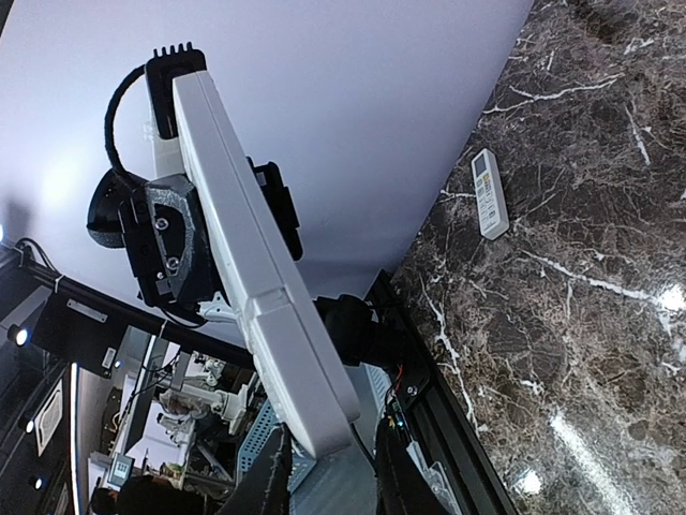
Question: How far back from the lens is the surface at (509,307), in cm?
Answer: 37.0 centimeters

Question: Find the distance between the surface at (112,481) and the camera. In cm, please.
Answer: 238.0 centimeters

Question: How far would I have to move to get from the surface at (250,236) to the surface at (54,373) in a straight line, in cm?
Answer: 533.4 centimeters

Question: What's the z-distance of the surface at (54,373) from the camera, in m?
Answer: 3.689 meters

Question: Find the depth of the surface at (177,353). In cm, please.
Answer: 83.9 centimeters

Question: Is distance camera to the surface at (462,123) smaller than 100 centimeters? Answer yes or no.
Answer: Yes

